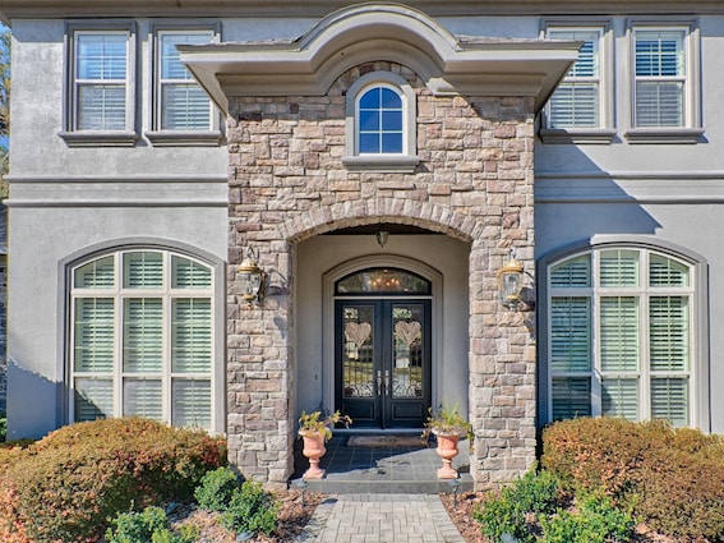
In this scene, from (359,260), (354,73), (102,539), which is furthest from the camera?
(359,260)

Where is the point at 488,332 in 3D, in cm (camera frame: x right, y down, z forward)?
(158, 77, 594)

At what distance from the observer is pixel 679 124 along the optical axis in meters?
7.07

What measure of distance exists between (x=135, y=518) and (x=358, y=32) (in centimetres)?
576

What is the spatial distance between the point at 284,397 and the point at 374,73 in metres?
4.26

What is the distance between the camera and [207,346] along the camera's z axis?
6.94 meters

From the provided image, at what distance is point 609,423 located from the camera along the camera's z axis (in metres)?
6.09

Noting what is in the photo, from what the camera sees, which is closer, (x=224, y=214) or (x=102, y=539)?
(x=102, y=539)

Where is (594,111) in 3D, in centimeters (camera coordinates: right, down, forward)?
(348, -239, 711)

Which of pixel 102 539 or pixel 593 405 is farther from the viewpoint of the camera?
pixel 593 405

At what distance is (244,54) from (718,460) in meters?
6.98

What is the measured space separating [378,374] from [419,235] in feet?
8.27

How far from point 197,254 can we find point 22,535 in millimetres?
3758

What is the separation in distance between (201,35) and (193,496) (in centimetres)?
646

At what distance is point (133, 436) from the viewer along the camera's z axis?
595 cm

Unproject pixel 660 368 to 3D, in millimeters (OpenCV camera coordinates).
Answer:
(4332, 1407, 6885)

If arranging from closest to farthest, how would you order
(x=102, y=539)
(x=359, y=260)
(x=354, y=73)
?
(x=102, y=539)
(x=354, y=73)
(x=359, y=260)

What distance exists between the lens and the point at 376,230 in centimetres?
779

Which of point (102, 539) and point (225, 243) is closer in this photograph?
point (102, 539)

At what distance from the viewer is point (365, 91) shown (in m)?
6.09

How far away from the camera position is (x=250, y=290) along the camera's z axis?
5.84m

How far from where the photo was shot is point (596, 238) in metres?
6.89

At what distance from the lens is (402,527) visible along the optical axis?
5.15 meters
